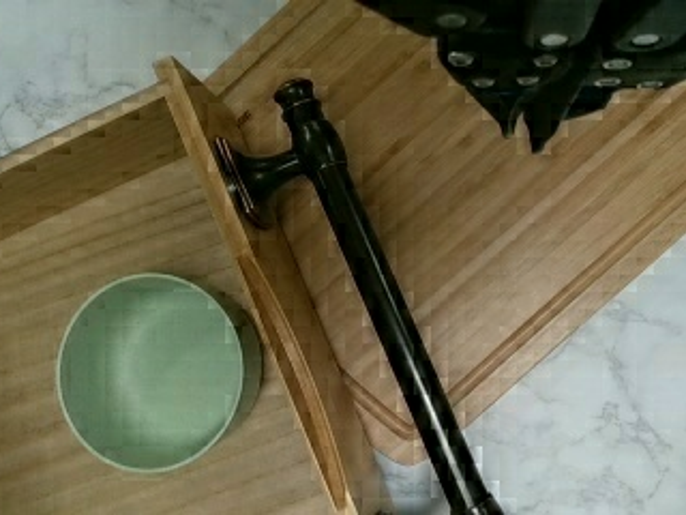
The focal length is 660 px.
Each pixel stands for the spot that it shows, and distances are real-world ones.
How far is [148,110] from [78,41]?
16.9 centimetres

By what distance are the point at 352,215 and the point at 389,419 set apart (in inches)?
5.53

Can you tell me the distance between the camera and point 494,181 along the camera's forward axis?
435mm

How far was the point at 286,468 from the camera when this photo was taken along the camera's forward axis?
42.4 cm

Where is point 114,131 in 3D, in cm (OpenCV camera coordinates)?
(-12.9, -7.1, 38.9)

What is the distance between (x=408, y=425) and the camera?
16.64 inches

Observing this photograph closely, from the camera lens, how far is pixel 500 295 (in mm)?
426

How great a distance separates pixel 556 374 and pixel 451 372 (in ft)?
0.231

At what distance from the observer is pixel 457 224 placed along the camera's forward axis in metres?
0.435

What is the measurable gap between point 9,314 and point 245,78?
22.4cm

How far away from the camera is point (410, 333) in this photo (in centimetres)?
36.2

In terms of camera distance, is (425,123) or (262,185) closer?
(262,185)

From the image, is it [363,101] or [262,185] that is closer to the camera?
[262,185]

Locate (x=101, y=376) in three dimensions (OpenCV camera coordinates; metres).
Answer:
(-0.149, 0.074, 0.428)

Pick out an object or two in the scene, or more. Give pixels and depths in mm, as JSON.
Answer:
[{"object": "handle", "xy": [374, 280], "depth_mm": 365}, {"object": "board", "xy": [532, 247], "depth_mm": 426}]

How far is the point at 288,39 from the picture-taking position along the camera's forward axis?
471mm

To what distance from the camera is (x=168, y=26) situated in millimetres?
493

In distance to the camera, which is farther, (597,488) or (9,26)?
(9,26)
